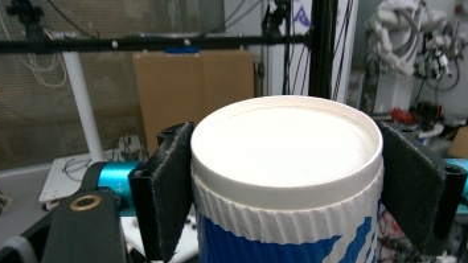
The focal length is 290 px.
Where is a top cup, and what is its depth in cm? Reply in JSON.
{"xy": [288, 198], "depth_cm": 7.1}
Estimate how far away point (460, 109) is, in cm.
303.2
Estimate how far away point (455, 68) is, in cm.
297.6
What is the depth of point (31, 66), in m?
1.844
